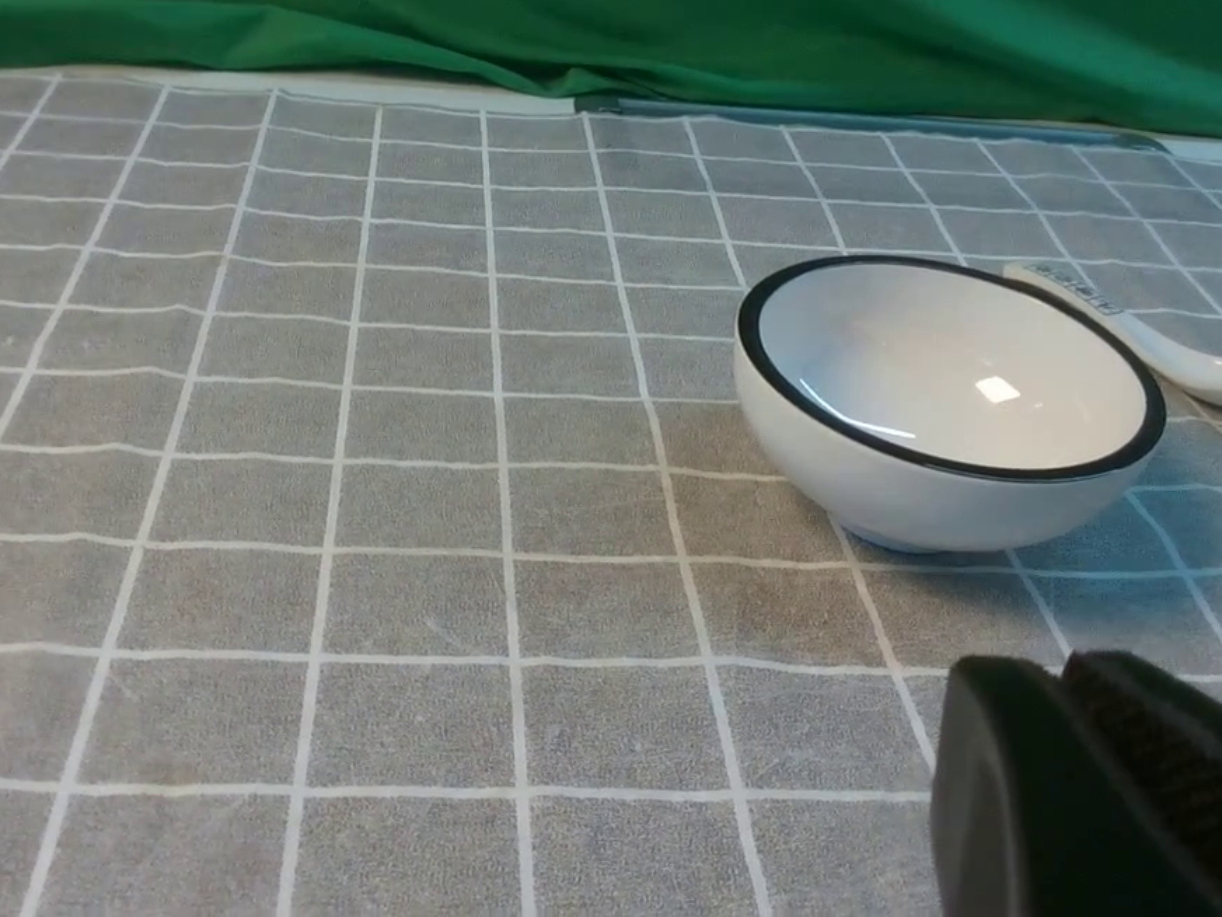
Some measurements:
> Can I get the width of the black-rimmed white bowl seen at (950, 400)? [inches] Roughly is fine. Reply in plain English.
It's about 4 inches across.
> The small printed-handle spoon seen at (1194, 362) and the black-rimmed white bowl seen at (950, 400): distance? [inches] Roughly is fine. Reply in plain English.
Looks like 5 inches.
> Say the depth of the black-rimmed white bowl seen at (950, 400). [inches] Roughly is fine. Reply in plain English.
That's 15 inches.
